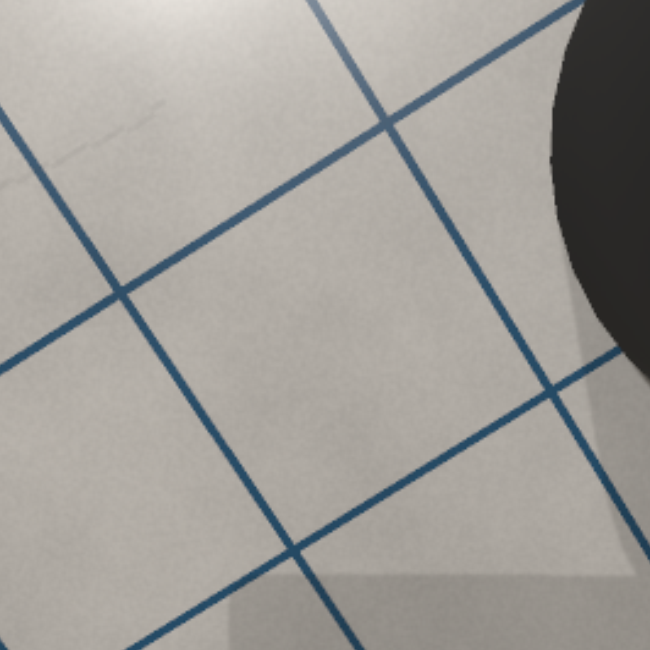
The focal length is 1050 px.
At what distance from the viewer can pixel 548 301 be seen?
14.0 cm

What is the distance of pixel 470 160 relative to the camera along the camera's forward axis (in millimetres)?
140

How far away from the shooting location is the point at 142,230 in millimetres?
144

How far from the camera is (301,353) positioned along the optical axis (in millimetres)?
144

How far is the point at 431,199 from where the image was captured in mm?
141

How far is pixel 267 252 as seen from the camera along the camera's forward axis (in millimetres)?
143

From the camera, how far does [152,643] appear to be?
0.15m

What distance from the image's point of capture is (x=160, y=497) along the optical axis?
0.482 ft
